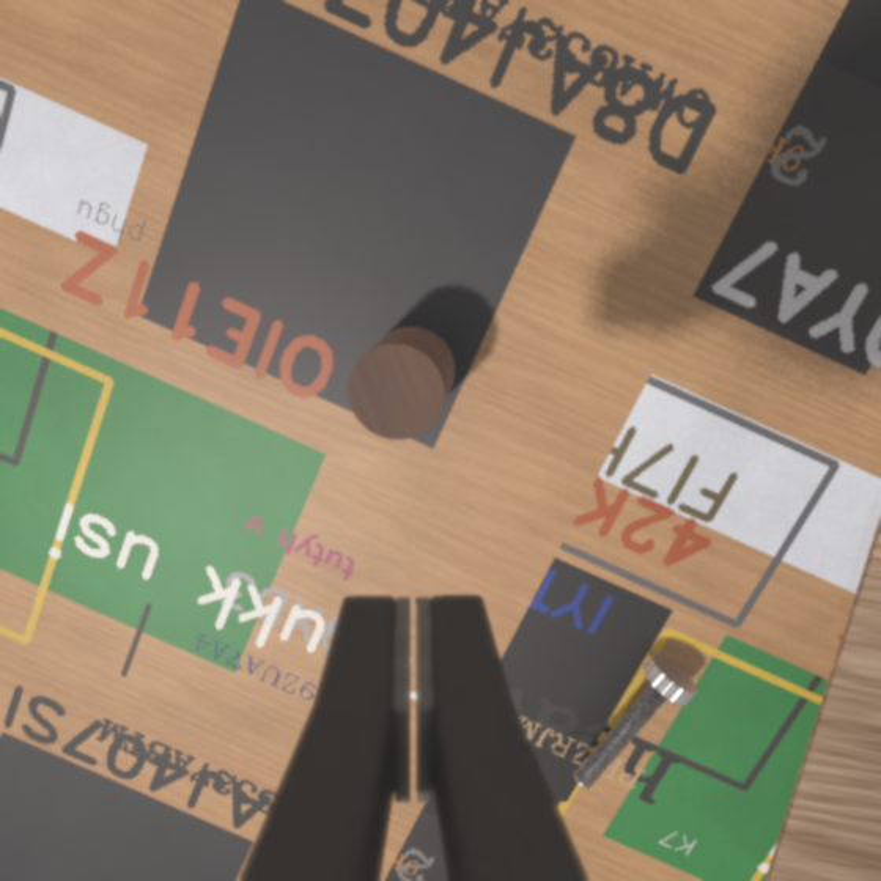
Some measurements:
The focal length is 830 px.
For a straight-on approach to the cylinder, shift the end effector 0.1 inches to the left and 0.3 inches up.
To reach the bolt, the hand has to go right.
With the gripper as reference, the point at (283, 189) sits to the left.
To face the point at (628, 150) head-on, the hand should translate 2.0 inches to the right and 2.2 inches up.
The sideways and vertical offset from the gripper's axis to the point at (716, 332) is 2.9 inches to the right and 0.5 inches up.
